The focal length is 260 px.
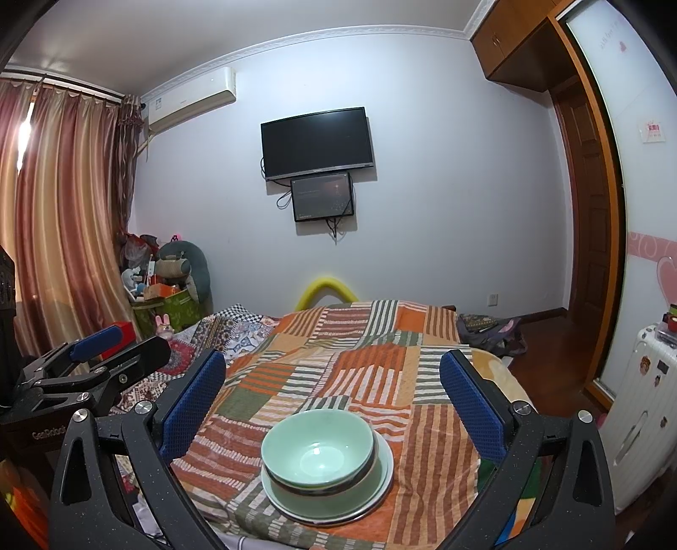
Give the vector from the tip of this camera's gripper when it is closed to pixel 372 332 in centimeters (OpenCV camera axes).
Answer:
(14.1, 13.7, 74.5)

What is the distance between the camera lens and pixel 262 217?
1.743 metres

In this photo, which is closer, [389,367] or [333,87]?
[389,367]

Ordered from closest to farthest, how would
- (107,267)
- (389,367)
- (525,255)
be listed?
(389,367)
(107,267)
(525,255)

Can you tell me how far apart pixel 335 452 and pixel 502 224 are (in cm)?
190.2

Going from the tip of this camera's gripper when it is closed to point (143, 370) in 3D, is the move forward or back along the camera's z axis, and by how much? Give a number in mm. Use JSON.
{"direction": "back", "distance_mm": 22}

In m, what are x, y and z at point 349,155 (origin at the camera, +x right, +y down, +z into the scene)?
(0.118, -0.801, 1.528)

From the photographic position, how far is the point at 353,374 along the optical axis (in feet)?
1.787

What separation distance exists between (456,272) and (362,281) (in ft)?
2.218

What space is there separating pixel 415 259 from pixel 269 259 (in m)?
1.010

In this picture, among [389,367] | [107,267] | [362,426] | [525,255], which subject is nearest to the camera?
[362,426]

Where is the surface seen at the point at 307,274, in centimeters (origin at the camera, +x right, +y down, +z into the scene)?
(-16.4, -4.5, 180.3)

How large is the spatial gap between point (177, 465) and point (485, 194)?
2.075m

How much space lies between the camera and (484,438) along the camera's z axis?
0.240 ft

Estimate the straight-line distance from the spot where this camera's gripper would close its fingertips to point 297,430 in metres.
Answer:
0.274

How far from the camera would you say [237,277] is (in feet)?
6.081

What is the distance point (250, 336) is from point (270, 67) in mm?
1926

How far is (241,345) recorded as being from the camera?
1.029m

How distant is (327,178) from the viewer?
5.155 ft

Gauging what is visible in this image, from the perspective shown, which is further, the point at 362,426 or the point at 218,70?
the point at 218,70

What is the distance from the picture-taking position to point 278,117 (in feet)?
5.155

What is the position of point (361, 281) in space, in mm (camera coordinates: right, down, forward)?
(207, 4, 1779)

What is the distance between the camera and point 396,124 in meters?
1.509

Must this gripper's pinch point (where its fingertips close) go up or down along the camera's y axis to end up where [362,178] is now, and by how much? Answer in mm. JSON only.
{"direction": "up", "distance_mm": 713}

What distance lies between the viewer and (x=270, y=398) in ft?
1.701

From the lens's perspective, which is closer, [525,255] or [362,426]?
[362,426]

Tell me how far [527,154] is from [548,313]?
1.345 meters
